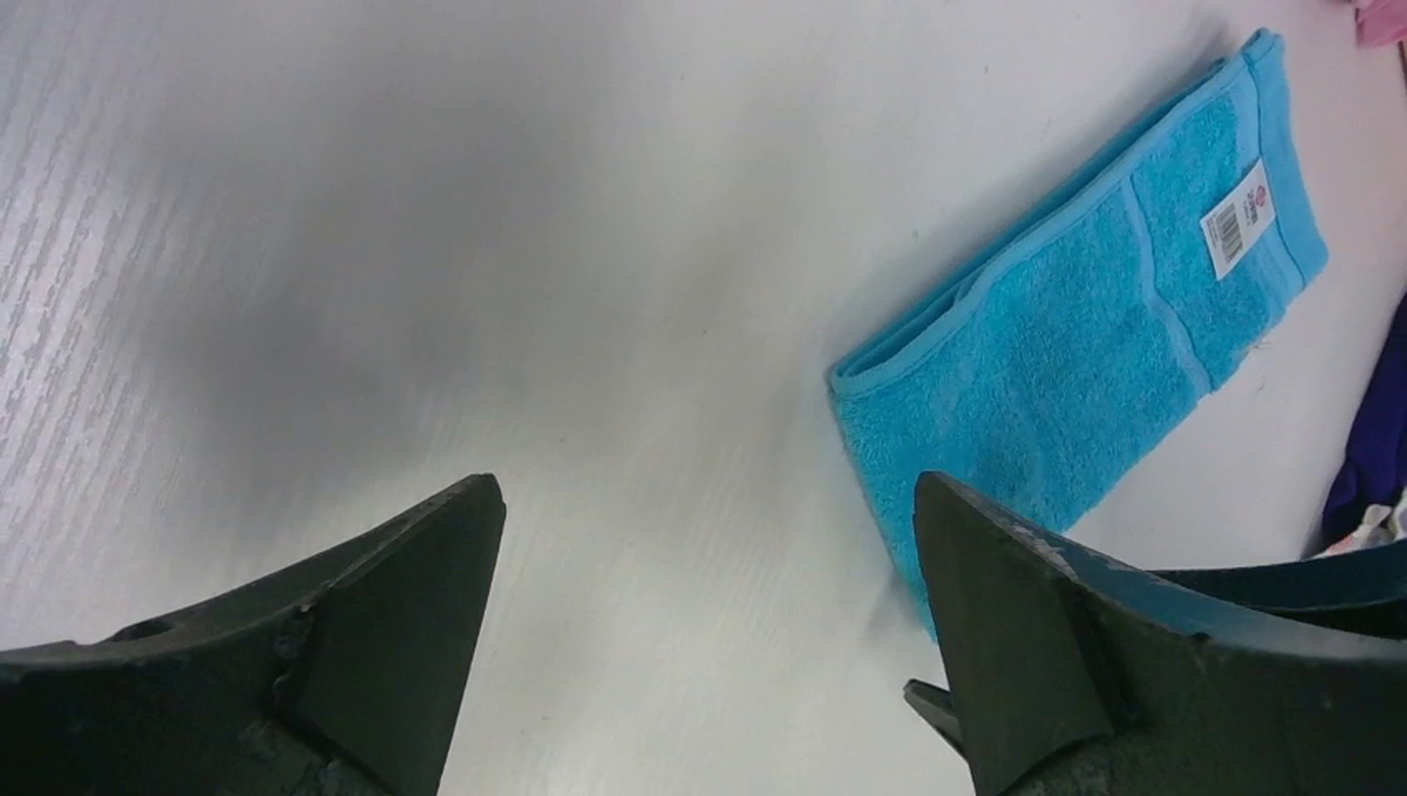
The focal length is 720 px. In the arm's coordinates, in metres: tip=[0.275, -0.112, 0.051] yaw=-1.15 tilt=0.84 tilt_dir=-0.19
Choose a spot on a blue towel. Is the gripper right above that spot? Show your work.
Blue towel: at (1047, 364)
Spot straight below the gripper: (615, 440)
Gap right in the image ≈ 0.171 m
Gap up in the image ≈ 0.003 m
Image right, in the arm's axes = (cos(yaw), sin(yaw)) = (cos(-1.15), sin(-1.15)) = (0.408, -0.913)
Image up, in the arm's axes = (-sin(yaw), cos(yaw)) = (0.913, 0.408)
Move = gap right × image right + gap up × image up = 0.171 × (0.408, -0.913) + 0.003 × (0.913, 0.408) = (0.073, -0.155) m
New position = tip + move = (0.275, -0.112) + (0.073, -0.155) = (0.348, -0.267) m
Distance to move = √(0.073² + (-0.155)²) = 0.171 m
Lined up (within 0.02 m)? 0.171 ≥ 0.02, so no
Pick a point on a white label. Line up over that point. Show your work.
White label: at (1238, 219)
Spot straight below the gripper: (615, 440)
Gap right in the image ≈ 0.286 m
Gap up in the image ≈ 0.056 m
Image right, in the arm's axes = (cos(yaw), sin(yaw)) = (cos(-1.15), sin(-1.15)) = (0.408, -0.913)
Image up, in the arm's axes = (-sin(yaw), cos(yaw)) = (0.913, 0.408)
Move = gap right × image right + gap up × image up = 0.286 × (0.408, -0.913) + 0.056 × (0.913, 0.408) = (0.168, -0.238) m
New position = tip + move = (0.275, -0.112) + (0.168, -0.238) = (0.443, -0.350) m
Distance to move = √(0.168² + (-0.238)²) = 0.291 m
Lined up before moving (within 0.02 m)? 0.291 ≥ 0.02, so no
